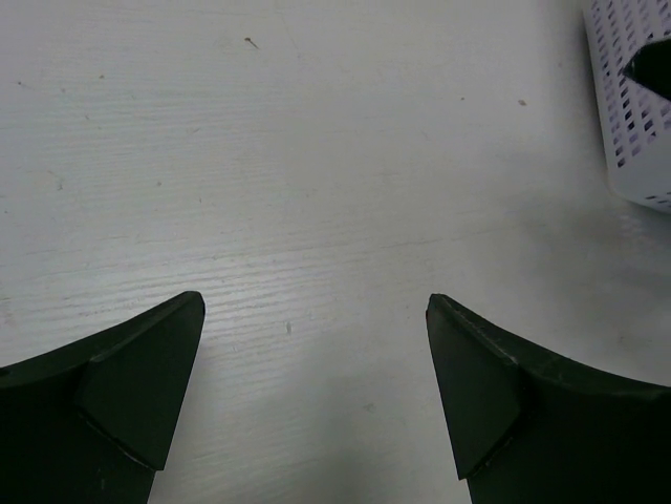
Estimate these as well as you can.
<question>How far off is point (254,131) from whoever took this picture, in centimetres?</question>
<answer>22.9 cm</answer>
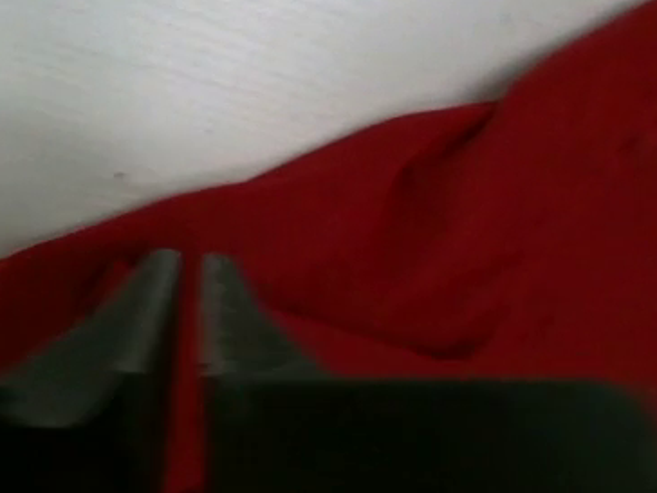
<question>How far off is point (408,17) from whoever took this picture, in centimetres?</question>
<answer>19.3 cm</answer>
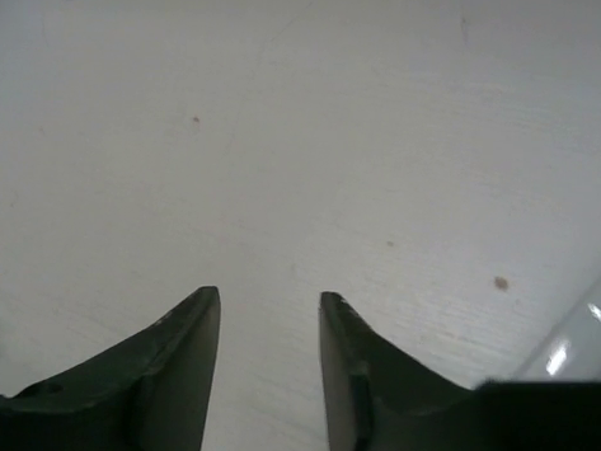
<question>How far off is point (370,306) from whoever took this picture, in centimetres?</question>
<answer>24.6 cm</answer>
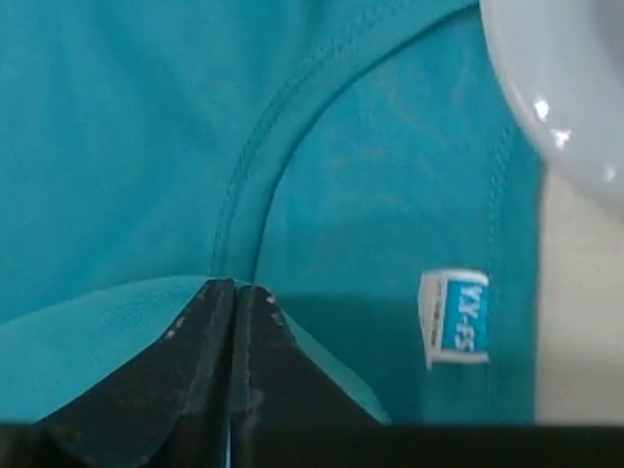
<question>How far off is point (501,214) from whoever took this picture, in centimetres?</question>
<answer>21.5 cm</answer>
